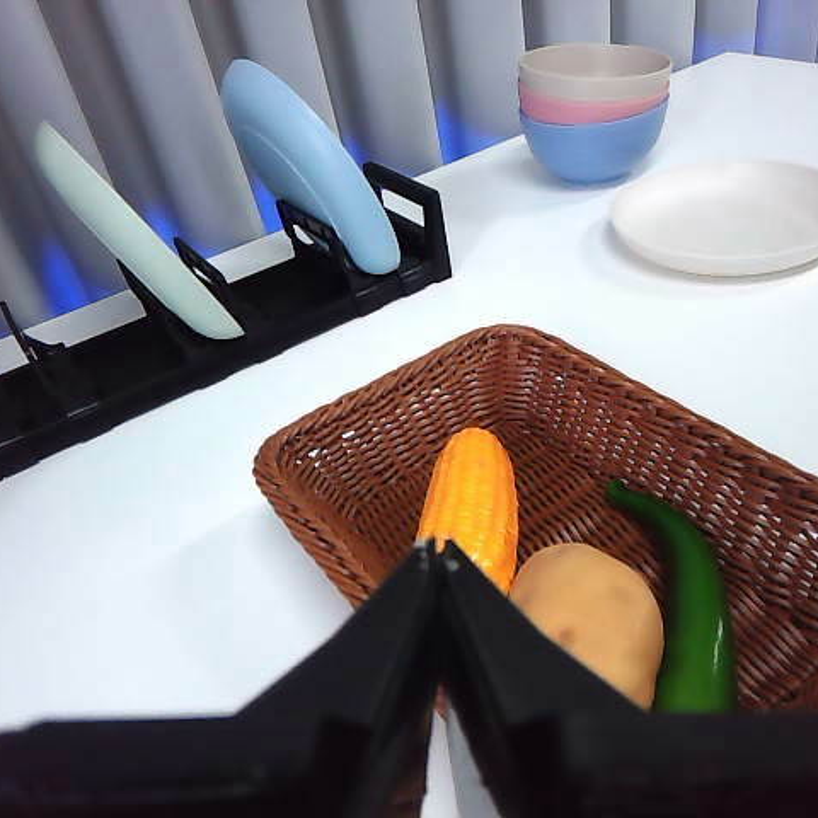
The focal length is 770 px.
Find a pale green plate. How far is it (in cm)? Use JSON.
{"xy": [135, 230], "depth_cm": 50.1}
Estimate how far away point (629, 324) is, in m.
0.594
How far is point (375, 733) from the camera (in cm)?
7.5
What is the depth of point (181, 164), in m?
0.750
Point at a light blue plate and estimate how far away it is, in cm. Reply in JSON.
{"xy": [309, 161], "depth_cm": 55.6}
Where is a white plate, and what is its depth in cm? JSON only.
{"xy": [735, 212], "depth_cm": 70.4}
